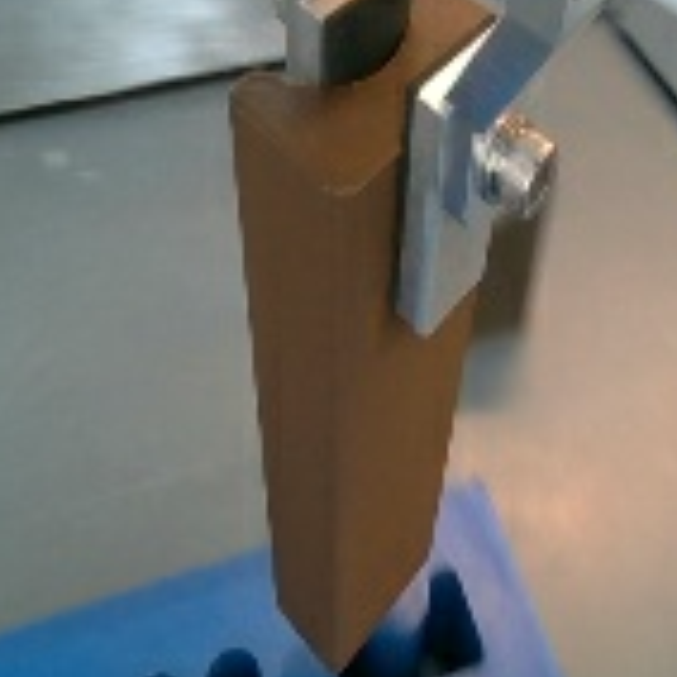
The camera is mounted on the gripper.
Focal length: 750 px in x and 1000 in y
Checking: how far is the point at (464, 641) from my camera right now?
27.3 centimeters
Compute the depth of the point at (579, 631) in camera coordinates.
31.1 centimeters
Pick the nearer of the point at (226, 383) and the point at (421, 212).
the point at (421, 212)
How much distance separates the camera from the point at (164, 312)?
41.7 centimeters
Give me the range from the camera to the point at (646, 526).
33.9 centimeters
The point at (226, 383) is how far from the point at (464, 641)?
16.9 centimeters
